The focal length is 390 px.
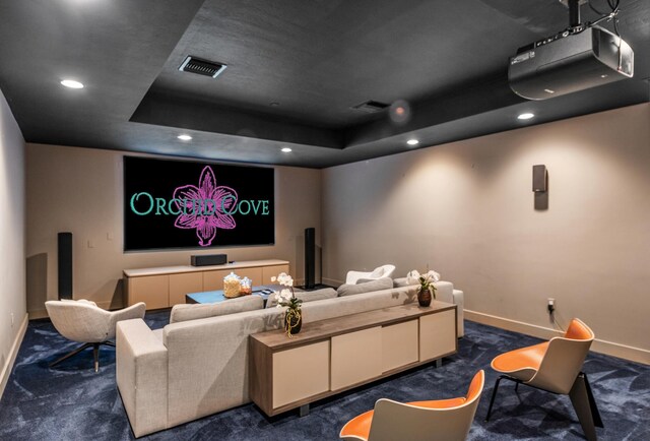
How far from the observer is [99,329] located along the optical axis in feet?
12.2

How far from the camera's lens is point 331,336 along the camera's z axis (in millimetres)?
3041

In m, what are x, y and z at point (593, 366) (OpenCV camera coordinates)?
(2.70, 1.46, 3.88)

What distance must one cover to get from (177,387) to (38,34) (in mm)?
2430

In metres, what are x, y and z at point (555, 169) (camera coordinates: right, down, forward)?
(2.74, -0.61, 4.60)

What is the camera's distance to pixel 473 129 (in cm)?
498

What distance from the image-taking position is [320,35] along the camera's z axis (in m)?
2.94

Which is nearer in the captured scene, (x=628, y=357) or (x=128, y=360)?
(x=128, y=360)

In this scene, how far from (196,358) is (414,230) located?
438 cm

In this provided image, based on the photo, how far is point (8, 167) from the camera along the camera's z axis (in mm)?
3752

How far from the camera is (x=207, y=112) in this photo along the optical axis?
4.87 m

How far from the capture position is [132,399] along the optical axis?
267 cm

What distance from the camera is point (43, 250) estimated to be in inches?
225

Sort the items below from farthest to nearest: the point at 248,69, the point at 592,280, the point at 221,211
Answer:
the point at 221,211
the point at 592,280
the point at 248,69

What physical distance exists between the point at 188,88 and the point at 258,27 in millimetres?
1723

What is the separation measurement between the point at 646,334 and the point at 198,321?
172 inches

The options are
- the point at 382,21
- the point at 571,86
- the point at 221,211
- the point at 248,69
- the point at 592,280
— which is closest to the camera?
the point at 571,86

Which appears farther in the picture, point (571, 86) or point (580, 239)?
point (580, 239)

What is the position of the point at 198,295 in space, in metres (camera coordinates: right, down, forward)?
(-1.74, 1.03, 5.32)

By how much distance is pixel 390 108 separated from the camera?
5012mm

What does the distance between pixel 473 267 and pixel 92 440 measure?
475 cm

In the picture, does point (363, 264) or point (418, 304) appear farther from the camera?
point (363, 264)

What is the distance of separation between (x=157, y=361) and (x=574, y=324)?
303 centimetres
